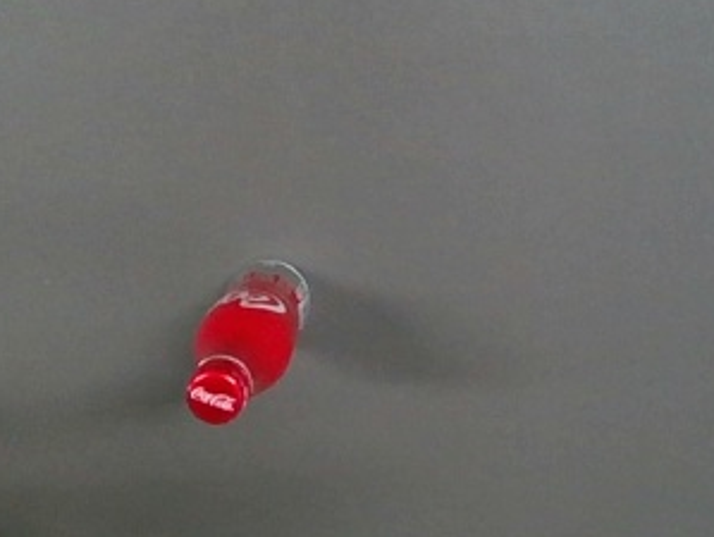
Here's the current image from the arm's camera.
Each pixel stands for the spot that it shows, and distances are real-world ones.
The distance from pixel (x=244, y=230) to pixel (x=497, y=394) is 0.202 meters.
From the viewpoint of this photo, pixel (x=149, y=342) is 0.620 meters away.
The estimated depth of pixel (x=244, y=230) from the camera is 0.602 meters.
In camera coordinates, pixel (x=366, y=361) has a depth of 0.618 meters.
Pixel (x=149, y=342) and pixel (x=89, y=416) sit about 0.069 meters from each other.
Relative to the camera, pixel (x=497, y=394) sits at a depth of 0.620 meters.
